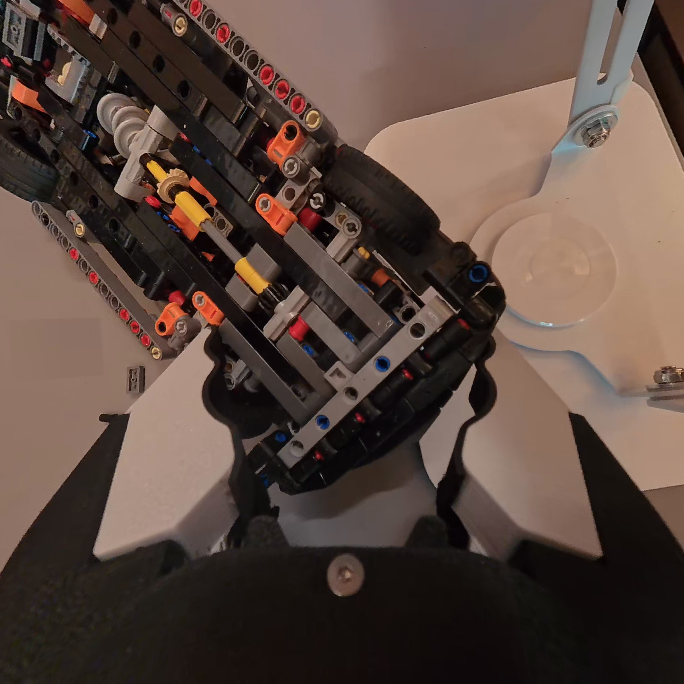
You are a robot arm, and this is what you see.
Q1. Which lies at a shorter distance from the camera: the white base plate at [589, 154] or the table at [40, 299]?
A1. The white base plate.

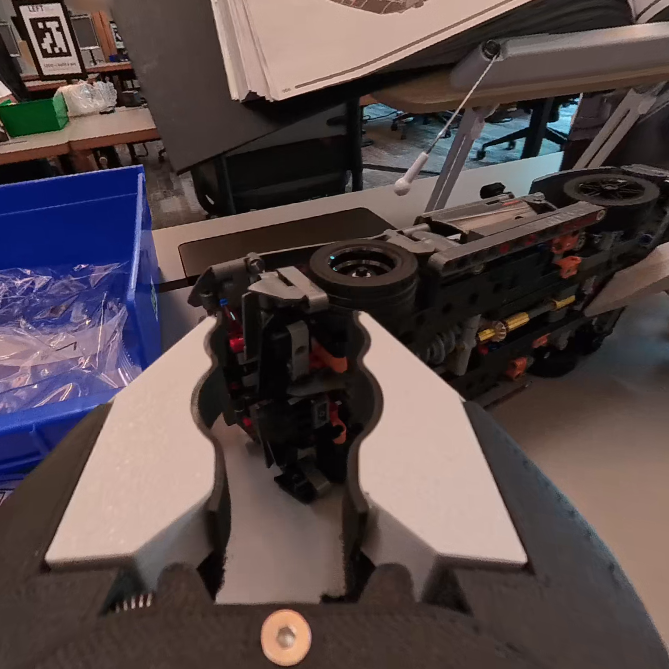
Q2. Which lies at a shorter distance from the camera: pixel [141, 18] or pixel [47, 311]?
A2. Pixel [141, 18].

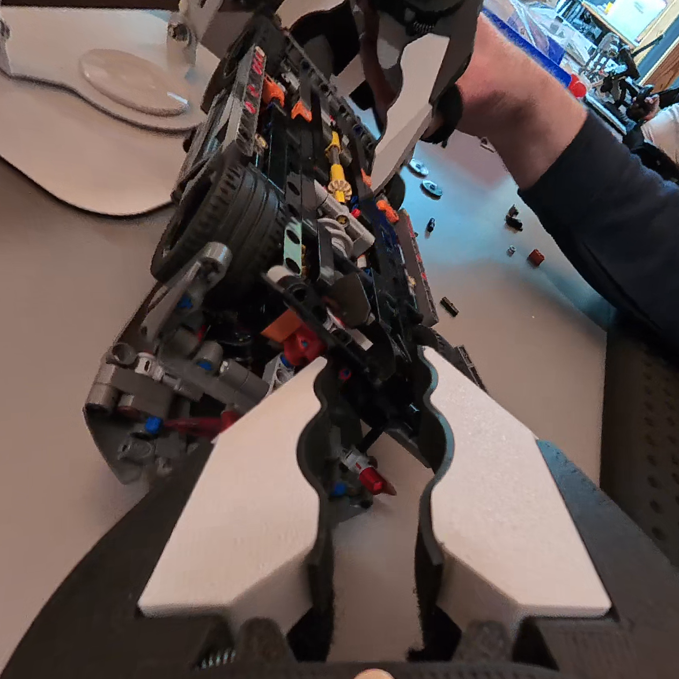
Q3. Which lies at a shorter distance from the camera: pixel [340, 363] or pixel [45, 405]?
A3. Pixel [340, 363].

